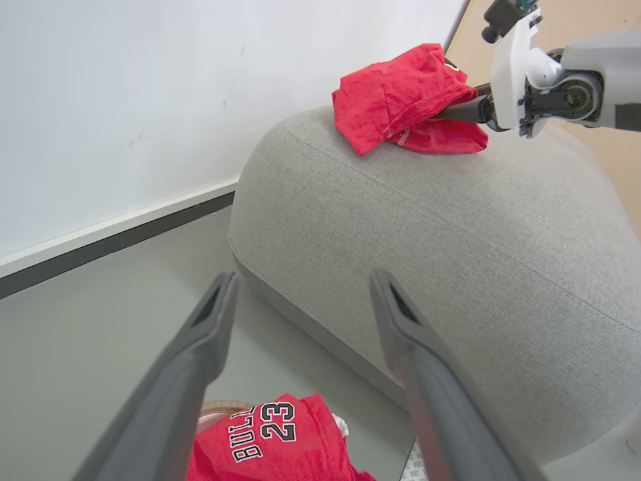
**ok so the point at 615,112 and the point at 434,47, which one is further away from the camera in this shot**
point at 434,47

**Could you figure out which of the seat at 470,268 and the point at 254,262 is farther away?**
point at 254,262

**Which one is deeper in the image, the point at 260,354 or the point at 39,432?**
point at 260,354

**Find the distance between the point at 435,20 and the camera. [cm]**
120.1

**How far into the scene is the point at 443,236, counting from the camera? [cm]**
36.1

